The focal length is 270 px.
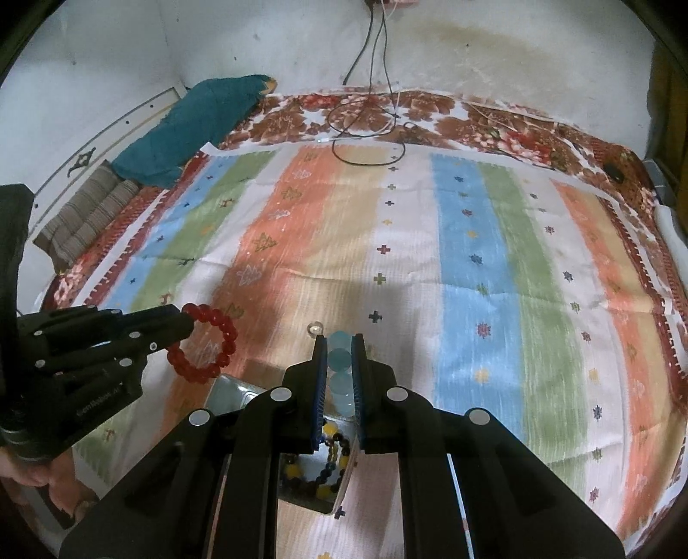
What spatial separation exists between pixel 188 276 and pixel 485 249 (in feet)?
1.56

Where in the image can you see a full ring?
[205,348]

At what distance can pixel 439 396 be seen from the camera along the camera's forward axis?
25.1cm

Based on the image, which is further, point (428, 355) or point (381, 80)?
point (381, 80)

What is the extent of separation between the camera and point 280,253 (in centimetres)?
39.7

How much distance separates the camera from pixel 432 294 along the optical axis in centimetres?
32.7

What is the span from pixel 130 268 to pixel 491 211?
725mm

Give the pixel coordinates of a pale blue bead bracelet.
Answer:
(339, 361)

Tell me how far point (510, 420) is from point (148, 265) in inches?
24.78

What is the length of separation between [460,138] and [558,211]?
0.34 m

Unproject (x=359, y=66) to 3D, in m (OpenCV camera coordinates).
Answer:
(0.056, -0.753, 0.697)

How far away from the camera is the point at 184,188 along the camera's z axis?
57.1 centimetres

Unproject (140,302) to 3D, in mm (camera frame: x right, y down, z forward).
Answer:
(-353, 37, 361)

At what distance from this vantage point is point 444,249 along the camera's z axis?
1.228 ft

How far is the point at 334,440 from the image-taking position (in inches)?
9.13

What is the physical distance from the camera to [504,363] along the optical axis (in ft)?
0.86

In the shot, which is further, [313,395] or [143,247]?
[143,247]

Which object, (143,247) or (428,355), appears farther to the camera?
(143,247)

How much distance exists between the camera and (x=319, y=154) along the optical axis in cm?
57.4
